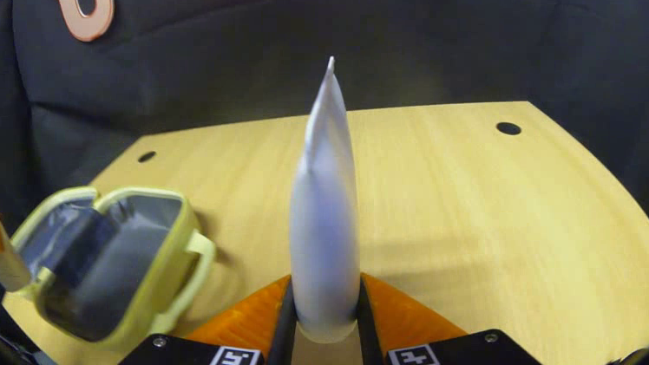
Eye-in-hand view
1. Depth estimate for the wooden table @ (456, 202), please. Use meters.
0.378 m
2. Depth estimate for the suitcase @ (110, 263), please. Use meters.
0.328 m
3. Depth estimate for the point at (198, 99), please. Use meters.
0.630 m
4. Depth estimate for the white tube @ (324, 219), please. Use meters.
0.101 m
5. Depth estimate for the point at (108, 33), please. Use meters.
0.445 m
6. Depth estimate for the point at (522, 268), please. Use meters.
0.262 m
